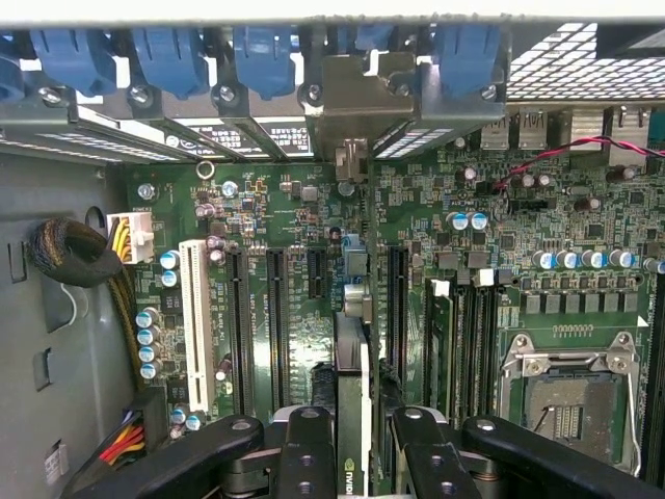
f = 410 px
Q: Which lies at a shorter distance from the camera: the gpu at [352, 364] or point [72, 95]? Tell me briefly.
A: I'd say point [72, 95].
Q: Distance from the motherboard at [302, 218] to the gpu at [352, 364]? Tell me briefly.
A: Around 96 mm.
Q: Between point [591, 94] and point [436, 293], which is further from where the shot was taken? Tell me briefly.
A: Point [436, 293] is farther.
